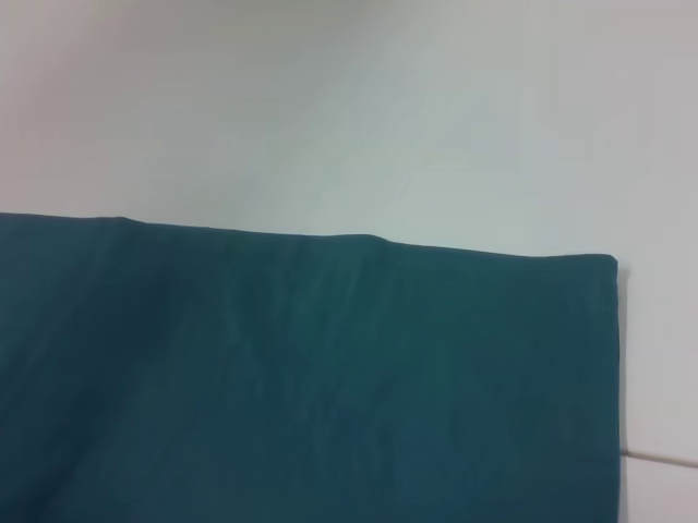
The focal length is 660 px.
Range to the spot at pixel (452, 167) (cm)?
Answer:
approximately 52.0 centimeters
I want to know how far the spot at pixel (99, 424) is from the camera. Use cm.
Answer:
approximately 37.6 centimeters
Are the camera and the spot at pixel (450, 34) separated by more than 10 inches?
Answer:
yes
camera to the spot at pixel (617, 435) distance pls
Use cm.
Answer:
approximately 34.3 centimeters
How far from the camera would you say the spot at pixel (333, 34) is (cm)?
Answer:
approximately 70.6 centimeters
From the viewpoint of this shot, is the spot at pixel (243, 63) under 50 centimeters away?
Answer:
no
